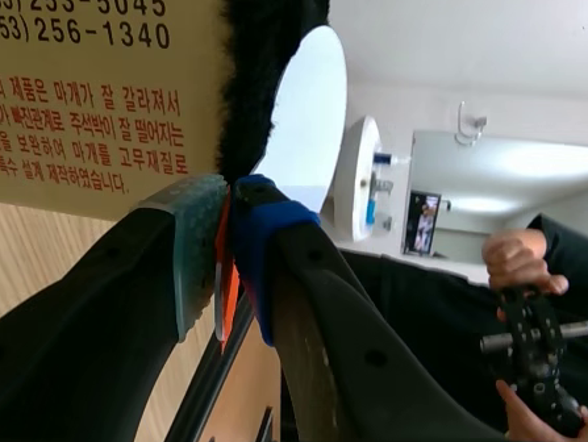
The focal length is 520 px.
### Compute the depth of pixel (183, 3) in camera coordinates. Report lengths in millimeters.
Its depth is about 109 millimeters.

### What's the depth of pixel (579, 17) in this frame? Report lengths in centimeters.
Pixel (579, 17) sits about 155.7 centimeters away.

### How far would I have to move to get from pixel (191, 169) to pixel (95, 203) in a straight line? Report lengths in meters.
I'd say 0.038 meters.

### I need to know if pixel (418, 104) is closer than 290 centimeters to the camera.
yes

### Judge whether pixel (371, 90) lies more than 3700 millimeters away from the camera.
no

